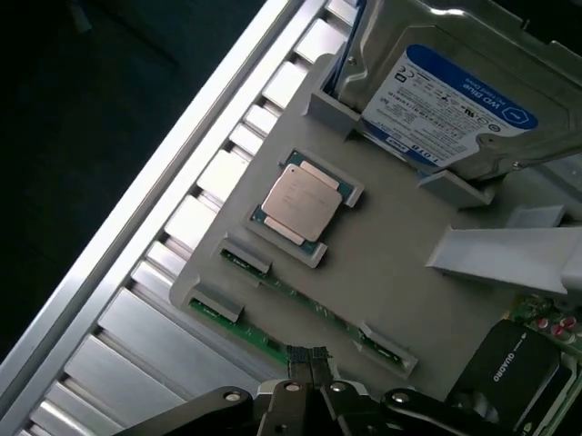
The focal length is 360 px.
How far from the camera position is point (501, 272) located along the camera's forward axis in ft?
0.56

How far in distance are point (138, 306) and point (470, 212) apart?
24.2 centimetres

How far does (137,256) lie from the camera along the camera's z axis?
25.0 centimetres

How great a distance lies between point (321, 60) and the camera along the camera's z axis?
0.25 meters

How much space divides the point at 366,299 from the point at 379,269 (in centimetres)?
2.3

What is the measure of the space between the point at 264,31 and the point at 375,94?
0.398ft

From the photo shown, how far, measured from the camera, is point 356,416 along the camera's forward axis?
90 millimetres

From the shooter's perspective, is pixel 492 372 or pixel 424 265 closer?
pixel 492 372

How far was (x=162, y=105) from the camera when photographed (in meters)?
1.09

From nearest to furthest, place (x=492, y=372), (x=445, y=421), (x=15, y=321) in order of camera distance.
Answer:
(x=445, y=421), (x=492, y=372), (x=15, y=321)

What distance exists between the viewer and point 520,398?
0.18 m

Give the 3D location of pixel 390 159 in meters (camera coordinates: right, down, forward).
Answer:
(0.070, -0.044, 0.250)

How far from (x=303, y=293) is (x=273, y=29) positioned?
0.19m

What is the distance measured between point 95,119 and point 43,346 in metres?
1.02

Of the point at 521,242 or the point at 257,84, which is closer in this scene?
the point at 521,242

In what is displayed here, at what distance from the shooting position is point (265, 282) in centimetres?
21.7

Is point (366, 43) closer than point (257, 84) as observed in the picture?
Yes

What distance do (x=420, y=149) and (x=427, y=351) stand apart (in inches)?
5.42

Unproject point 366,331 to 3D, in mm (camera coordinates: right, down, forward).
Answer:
(49, 71, 231)

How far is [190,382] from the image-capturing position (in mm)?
247

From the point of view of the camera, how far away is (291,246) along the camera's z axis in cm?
23.5

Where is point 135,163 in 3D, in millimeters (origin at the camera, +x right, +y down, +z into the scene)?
(-469, -179, 1078)

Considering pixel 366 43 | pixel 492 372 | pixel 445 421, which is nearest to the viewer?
pixel 445 421
